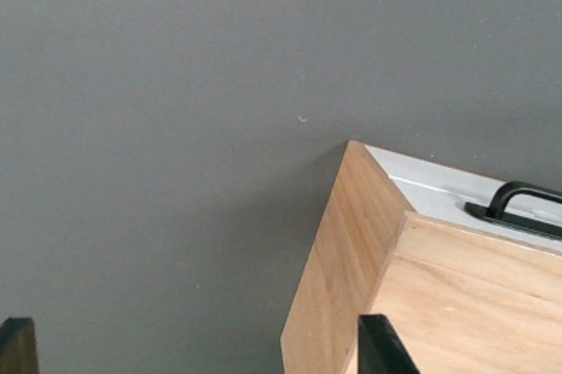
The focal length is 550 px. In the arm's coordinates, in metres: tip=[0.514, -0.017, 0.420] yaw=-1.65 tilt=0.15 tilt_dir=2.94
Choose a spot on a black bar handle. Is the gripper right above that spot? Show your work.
Black bar handle: at (511, 188)
Spot straight below the gripper: (230, 106)
Error right in the picture ≈ 0.226 m
Error up in the picture ≈ -0.041 m
Picture right, in the arm's axes = (cos(yaw), sin(yaw)) = (cos(-1.65), sin(-1.65)) = (-0.079, -0.997)
Picture up, in the arm's axes = (-sin(yaw), cos(yaw)) = (0.997, -0.079)
Move = error right · picture right + error up · picture up = 0.226 · (-0.079, -0.997) + (-0.041) · (0.997, -0.079) = (-0.059, -0.222) m
Target = tip + move = (0.514, -0.017) + (-0.059, -0.222) = (0.455, -0.239) m
Distance to move = √((-0.059)² + (-0.222)²) = 0.230 m
Lined up (within 0.02 m)? 0.230 ≥ 0.02, so no
